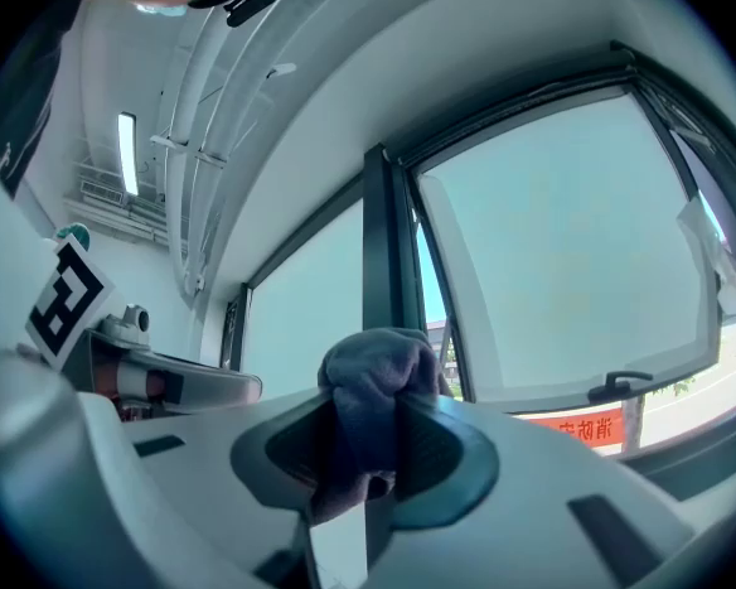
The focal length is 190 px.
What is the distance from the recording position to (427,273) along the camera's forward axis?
54.3 centimetres

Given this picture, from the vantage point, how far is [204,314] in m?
2.10

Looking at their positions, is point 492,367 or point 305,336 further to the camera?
point 305,336

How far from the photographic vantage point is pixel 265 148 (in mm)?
569

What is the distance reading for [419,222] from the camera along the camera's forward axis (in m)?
0.52

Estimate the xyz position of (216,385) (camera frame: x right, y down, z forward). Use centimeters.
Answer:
(-10.8, 6.5, 10.6)

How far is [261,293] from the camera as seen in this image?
4.712ft

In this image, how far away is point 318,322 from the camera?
0.84m

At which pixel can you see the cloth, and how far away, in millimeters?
(377, 363), 94 millimeters

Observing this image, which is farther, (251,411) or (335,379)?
(335,379)

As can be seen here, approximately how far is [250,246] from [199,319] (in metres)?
2.08

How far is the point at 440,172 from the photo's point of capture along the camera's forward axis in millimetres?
519

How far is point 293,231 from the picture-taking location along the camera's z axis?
100.2 cm

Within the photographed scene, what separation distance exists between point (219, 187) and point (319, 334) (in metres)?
1.09

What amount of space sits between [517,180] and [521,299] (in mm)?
319

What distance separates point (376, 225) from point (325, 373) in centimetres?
39.6

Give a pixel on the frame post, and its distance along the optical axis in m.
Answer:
[379,247], 0.406 m

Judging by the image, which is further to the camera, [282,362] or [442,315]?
[282,362]

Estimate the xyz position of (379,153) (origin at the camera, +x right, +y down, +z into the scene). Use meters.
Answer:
(0.037, -0.445, 0.516)
